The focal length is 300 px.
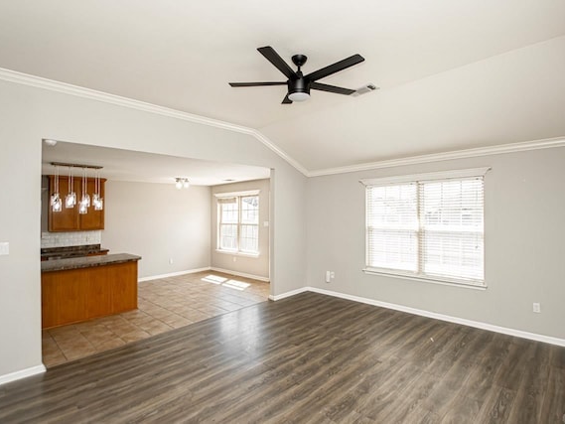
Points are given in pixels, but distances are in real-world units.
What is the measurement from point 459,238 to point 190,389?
3.93 metres

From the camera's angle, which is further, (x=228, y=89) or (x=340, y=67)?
(x=228, y=89)

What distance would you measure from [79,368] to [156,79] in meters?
3.08

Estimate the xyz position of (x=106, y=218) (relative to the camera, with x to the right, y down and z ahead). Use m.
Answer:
(-3.91, 0.16, 6.93)

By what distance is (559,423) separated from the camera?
2.18m

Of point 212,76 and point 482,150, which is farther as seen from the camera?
point 482,150

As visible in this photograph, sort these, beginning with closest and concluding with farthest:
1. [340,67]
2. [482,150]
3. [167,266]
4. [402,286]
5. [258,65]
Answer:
[340,67] < [258,65] < [482,150] < [402,286] < [167,266]

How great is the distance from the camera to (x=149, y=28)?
7.70 ft

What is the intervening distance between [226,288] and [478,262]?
4.66m

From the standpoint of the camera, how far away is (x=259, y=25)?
230 centimetres

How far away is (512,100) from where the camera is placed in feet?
10.3

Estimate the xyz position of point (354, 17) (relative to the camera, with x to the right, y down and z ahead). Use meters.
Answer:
(0.53, -1.42, 2.18)

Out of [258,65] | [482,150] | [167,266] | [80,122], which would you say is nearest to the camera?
[258,65]

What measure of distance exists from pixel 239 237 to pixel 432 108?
18.3ft

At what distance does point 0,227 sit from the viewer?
2.98 metres

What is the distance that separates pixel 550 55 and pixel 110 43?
376 cm

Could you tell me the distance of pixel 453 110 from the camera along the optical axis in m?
3.51

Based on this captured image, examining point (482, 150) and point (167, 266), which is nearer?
point (482, 150)

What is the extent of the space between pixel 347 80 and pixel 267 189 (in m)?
4.24

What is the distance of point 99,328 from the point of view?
4.32 m

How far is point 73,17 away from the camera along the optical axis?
223cm

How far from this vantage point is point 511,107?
3.23 meters

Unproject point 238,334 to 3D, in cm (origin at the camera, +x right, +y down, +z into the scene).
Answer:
(-57, 161, 401)
